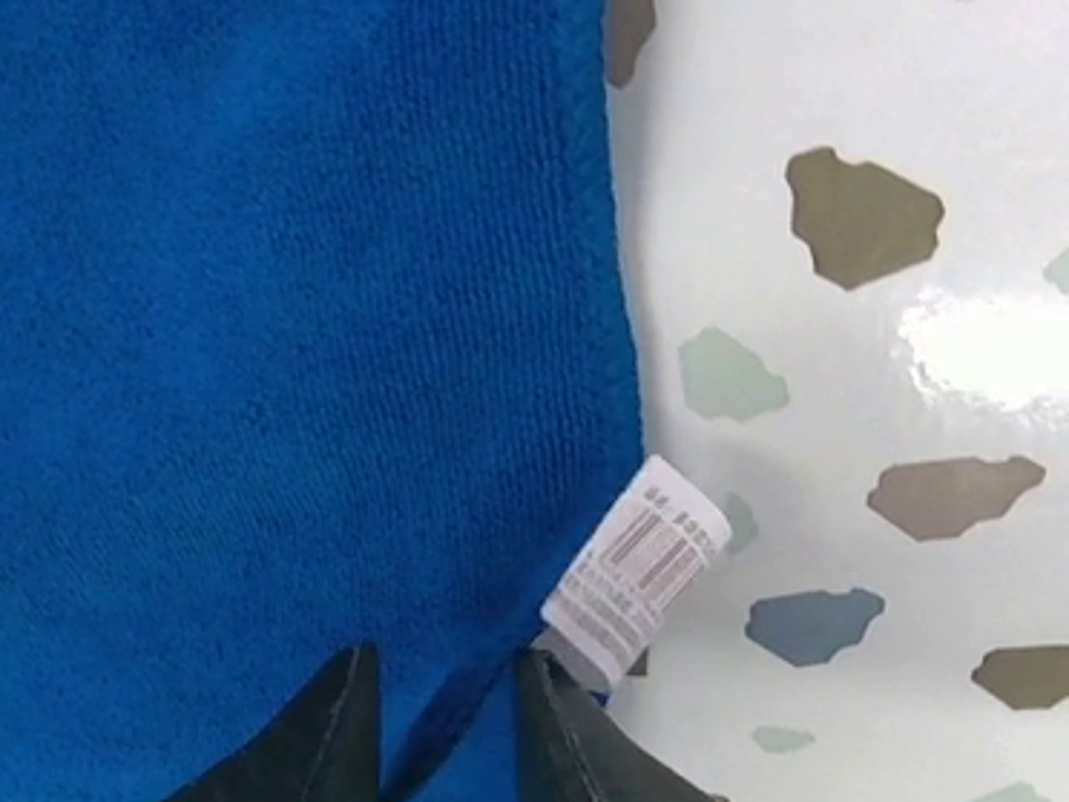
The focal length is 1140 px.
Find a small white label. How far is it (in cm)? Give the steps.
Location: (665, 530)
Endpoints: (578, 651), (694, 490)
Span in the image = sqrt((694 - 578)^2 + (651 - 490)^2) = 198 px
Real span ≈ 2.7 cm
Distance from the camera = focal length * real span / span in the image = 1140 * 2.7 / 198 = 15.5 cm
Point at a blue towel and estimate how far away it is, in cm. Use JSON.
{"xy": [70, 309], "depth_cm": 16.1}
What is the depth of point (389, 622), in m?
0.171
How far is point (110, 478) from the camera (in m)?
0.170
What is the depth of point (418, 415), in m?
0.155
